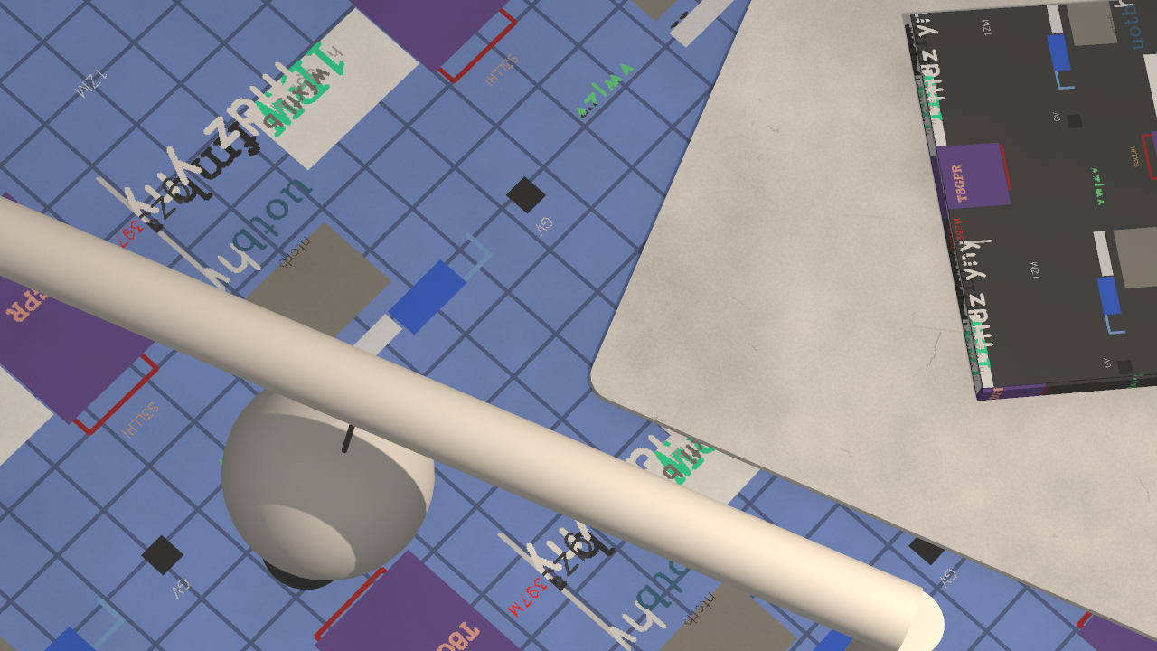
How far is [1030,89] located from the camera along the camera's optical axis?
5.055 feet

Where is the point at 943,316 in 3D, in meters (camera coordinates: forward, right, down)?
(1.513, 0.122, -0.003)

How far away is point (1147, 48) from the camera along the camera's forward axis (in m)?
1.554

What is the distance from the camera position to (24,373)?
1456 mm

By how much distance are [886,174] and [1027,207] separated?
4.9 centimetres

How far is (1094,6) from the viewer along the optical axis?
5.109 feet

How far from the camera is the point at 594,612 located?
145.6 centimetres

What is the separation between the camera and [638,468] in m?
1.146

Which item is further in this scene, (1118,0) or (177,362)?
(1118,0)

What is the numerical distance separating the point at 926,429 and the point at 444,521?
0.542ft

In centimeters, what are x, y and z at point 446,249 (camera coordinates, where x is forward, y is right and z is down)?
(149.6, -4.3, -2.5)

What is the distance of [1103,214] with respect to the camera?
152.7 cm

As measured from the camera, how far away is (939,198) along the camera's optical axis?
1.529 m

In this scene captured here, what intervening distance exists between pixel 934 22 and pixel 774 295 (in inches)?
4.55

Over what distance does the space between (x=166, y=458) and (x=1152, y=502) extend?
32.6cm

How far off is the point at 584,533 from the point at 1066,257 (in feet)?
0.631

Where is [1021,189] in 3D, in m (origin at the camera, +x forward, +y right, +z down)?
(1.526, 0.149, -0.046)

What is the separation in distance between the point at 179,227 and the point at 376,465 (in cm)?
31.3

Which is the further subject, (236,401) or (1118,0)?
(1118,0)

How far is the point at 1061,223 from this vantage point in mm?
1523
